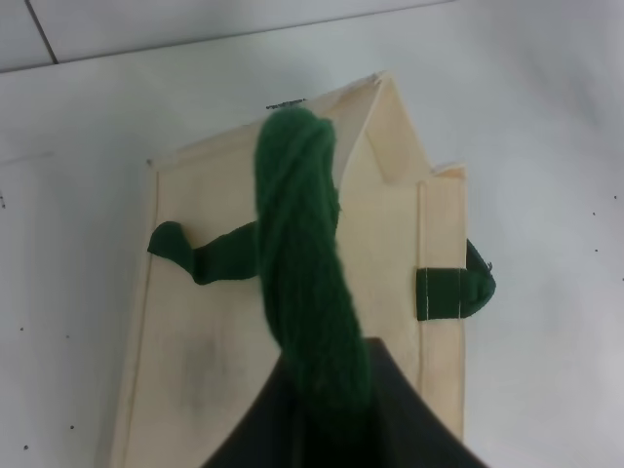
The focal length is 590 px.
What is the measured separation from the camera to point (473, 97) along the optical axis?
1.843 feet

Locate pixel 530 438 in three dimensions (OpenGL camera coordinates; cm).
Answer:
(18.0, -16.9, -50.3)

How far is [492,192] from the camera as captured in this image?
544 millimetres

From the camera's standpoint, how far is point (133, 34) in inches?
19.46

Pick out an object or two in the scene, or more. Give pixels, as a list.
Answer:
- handle (303, 283)
- bag (196, 341)

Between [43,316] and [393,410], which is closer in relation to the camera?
[393,410]

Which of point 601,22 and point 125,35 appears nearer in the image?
point 125,35

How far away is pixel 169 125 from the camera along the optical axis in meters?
0.506

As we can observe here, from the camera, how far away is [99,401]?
1.487 feet

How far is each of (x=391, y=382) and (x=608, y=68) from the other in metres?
0.598

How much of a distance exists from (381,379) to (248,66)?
46.8 centimetres

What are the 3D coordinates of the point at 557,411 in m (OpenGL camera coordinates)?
(0.205, -0.149, -0.511)

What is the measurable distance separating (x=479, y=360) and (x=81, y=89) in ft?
1.334

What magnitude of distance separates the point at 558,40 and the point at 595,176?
0.467ft

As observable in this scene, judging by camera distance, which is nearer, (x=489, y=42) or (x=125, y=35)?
(x=125, y=35)

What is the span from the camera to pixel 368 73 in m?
0.548

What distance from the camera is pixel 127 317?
0.469m

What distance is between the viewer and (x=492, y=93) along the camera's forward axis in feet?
1.858
